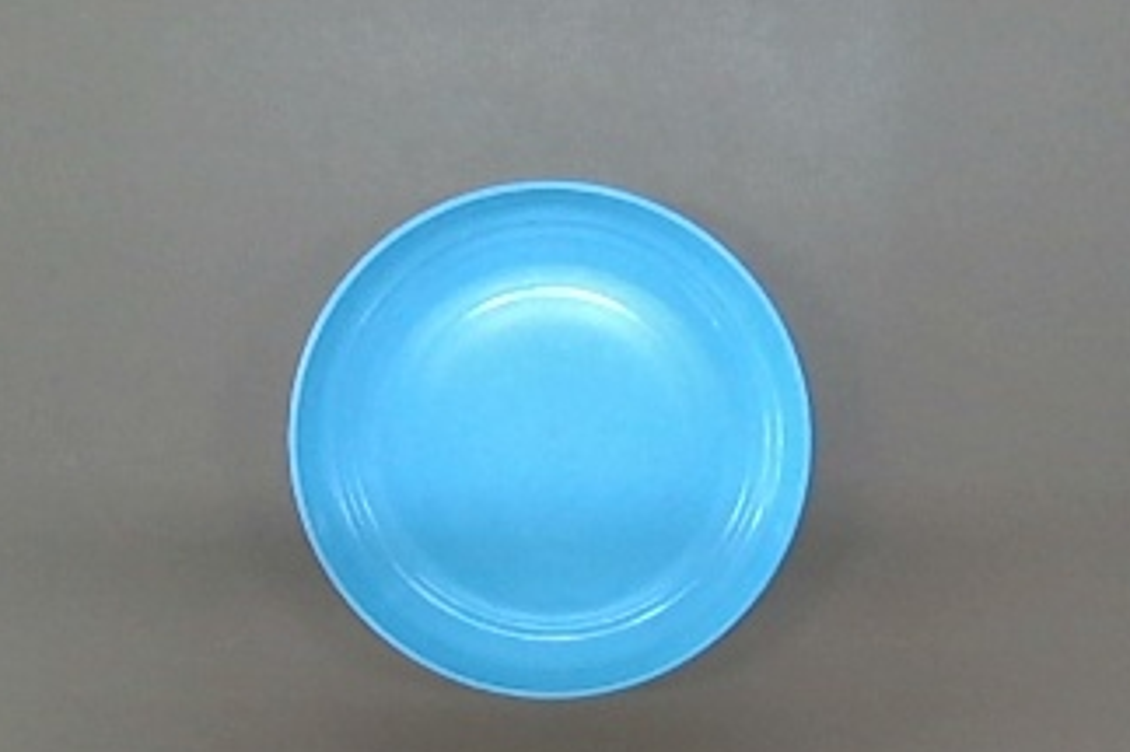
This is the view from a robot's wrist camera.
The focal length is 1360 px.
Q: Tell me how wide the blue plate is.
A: 19.6cm
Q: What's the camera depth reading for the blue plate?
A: 52.9cm
